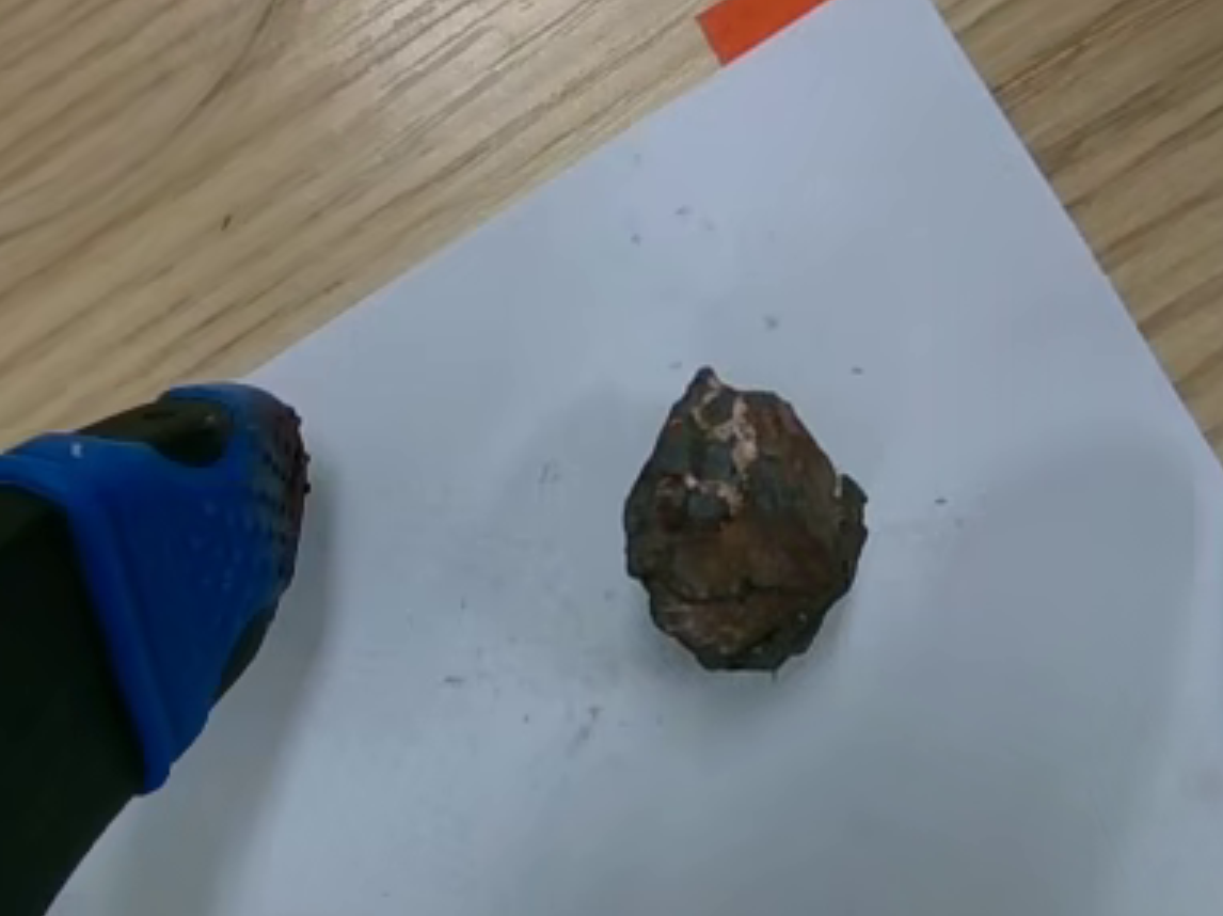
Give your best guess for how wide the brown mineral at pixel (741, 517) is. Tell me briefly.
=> 21 mm wide.
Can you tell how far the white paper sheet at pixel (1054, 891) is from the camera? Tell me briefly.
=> Estimated at 128 mm.
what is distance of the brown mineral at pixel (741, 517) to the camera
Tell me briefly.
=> Roughly 105 mm.
